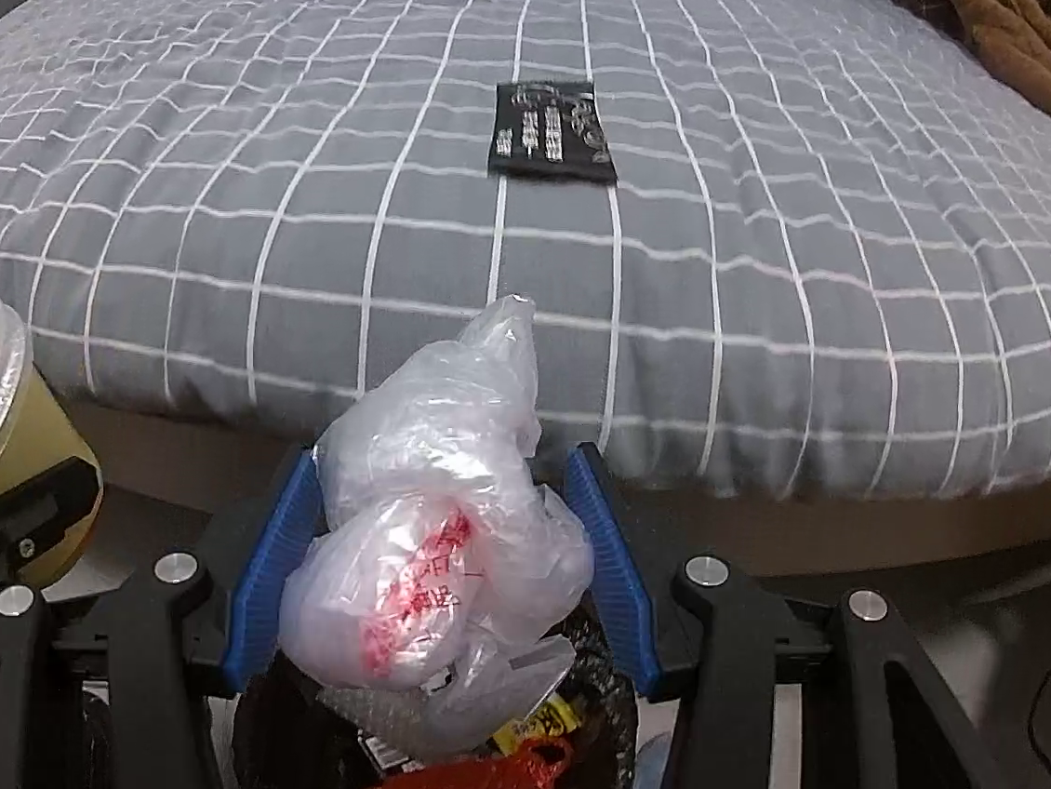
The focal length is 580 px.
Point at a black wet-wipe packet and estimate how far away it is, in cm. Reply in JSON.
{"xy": [550, 133], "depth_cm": 27.6}
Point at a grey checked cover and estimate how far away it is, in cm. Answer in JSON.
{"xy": [849, 272], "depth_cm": 22.5}
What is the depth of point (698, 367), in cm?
21.0
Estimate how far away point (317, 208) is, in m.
0.249
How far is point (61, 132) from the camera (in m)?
0.330
